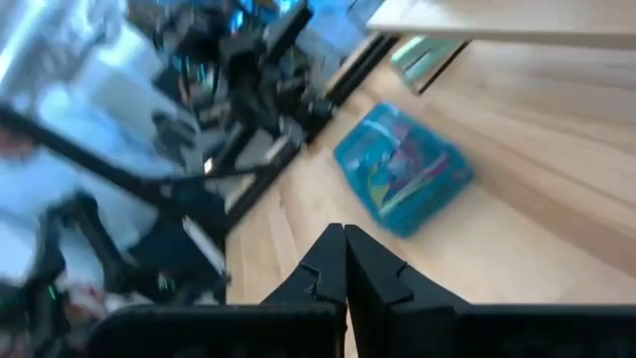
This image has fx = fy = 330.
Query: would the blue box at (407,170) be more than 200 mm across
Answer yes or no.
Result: No.
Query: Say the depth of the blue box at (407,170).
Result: 38.1 cm.
